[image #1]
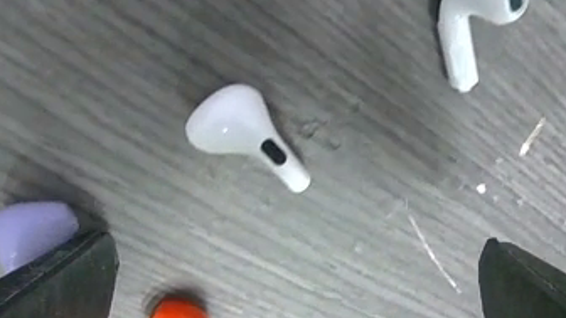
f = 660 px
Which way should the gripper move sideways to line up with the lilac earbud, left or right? left
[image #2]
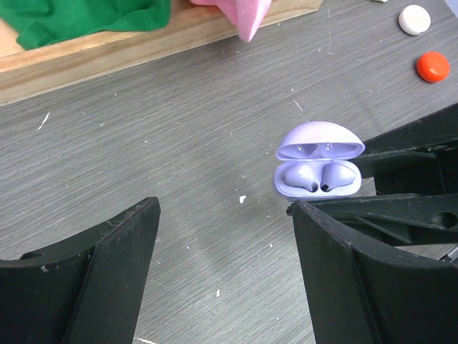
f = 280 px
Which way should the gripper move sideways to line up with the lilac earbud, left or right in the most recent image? right
